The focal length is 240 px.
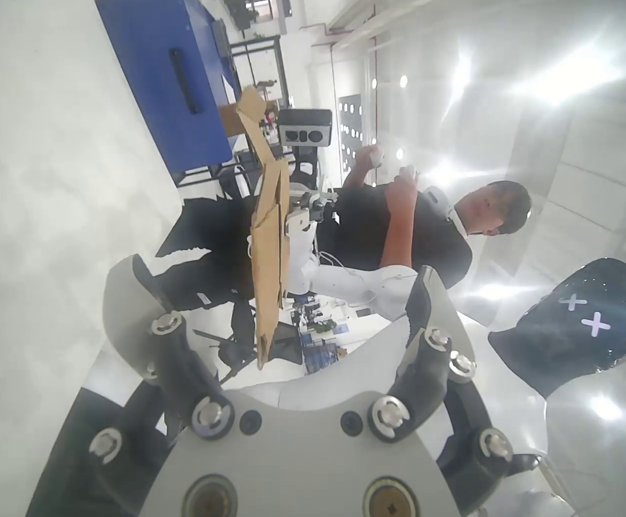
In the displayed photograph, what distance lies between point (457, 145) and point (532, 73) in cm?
169.9

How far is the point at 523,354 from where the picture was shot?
415 mm

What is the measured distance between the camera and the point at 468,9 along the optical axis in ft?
14.112

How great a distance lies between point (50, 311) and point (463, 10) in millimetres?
7296

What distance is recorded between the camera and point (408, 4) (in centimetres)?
465.9

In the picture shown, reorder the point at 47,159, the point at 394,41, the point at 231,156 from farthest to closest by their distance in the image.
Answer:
the point at 394,41 > the point at 231,156 > the point at 47,159

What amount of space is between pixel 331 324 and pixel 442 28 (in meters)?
7.321

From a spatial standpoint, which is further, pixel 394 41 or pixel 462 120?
pixel 394 41

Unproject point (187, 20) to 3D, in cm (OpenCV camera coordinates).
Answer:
(-27.7, -52.8, 47.5)

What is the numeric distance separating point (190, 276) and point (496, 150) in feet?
19.471

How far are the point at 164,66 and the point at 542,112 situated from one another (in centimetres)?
575.6

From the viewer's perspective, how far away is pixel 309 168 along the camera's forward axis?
1.127 ft

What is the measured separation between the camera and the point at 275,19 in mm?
5349

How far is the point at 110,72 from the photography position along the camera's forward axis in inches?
15.95

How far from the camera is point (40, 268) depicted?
8.99 inches

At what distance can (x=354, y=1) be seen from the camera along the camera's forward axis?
17.889 ft

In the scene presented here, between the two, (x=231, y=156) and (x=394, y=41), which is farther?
(x=394, y=41)

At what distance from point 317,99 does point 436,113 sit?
3.099 meters

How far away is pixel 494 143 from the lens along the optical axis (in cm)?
460.6

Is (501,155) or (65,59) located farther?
(501,155)

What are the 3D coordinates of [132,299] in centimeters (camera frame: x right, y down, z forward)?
(-6.6, 1.5, 8.3)

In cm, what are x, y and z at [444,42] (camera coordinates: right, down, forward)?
(282.9, -463.8, 486.6)

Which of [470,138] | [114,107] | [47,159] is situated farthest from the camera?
[470,138]
